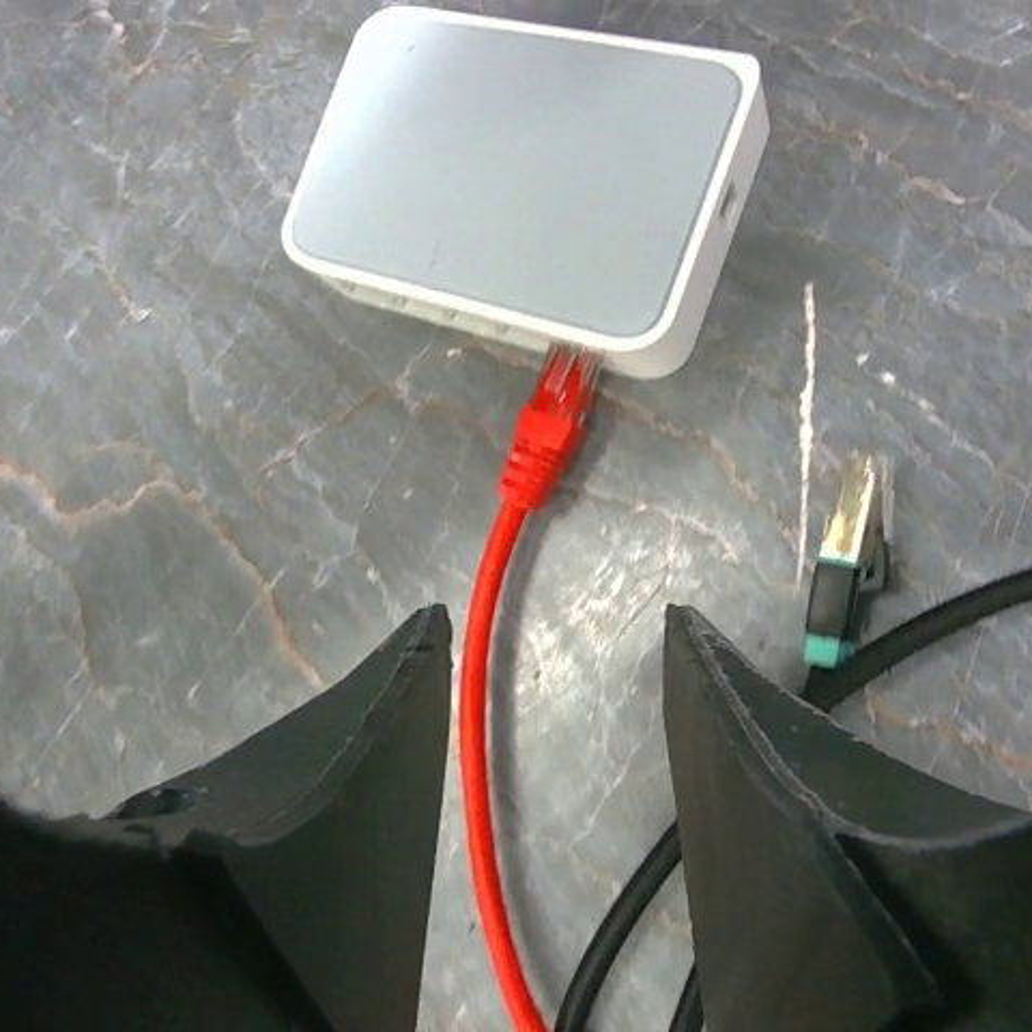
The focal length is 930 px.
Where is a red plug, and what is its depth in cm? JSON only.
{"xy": [553, 418], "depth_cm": 20.6}
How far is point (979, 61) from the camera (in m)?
0.204
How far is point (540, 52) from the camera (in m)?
0.212
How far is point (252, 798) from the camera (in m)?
0.075
